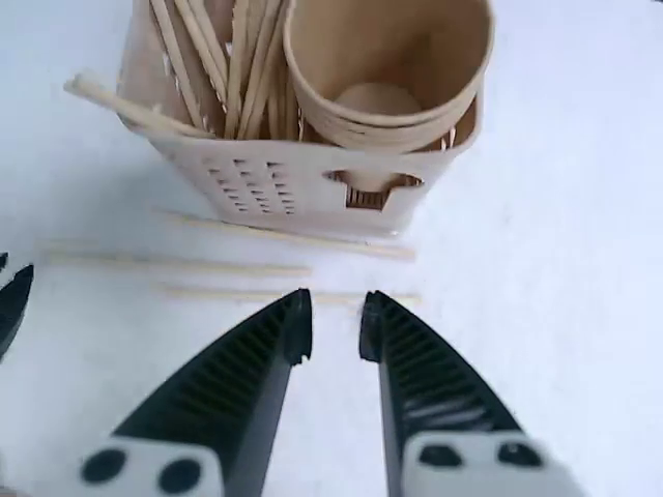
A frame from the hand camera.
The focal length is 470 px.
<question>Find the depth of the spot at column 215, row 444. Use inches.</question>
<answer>3.2</answer>
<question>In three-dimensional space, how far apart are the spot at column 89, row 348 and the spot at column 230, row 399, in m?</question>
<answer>0.287</answer>
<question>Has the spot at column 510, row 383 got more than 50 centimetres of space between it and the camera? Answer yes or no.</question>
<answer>no</answer>
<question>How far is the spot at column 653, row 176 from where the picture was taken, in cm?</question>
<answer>36.1</answer>
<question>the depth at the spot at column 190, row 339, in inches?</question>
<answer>13.2</answer>
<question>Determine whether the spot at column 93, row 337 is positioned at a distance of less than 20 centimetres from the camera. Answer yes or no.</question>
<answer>no</answer>
